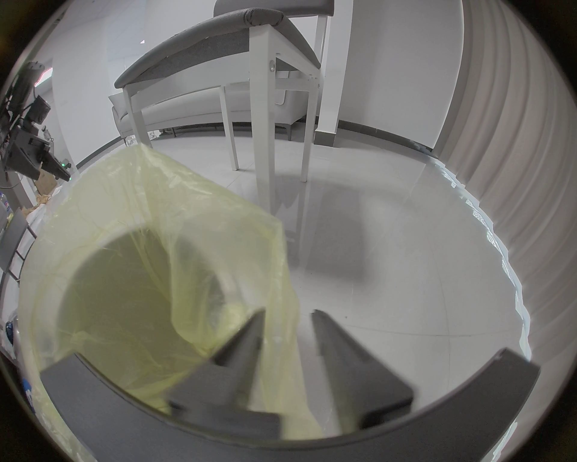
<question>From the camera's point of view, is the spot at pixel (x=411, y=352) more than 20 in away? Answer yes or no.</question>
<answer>no</answer>
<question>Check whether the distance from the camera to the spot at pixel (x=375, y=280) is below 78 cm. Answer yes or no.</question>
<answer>yes</answer>
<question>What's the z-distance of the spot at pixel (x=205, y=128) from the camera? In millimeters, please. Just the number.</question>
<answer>1353</answer>
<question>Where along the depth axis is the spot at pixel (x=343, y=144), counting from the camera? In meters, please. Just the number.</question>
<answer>1.048</answer>
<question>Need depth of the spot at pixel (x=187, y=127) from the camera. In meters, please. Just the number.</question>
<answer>1.335</answer>
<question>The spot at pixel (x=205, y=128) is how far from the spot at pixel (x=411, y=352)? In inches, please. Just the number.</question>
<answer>82.7</answer>
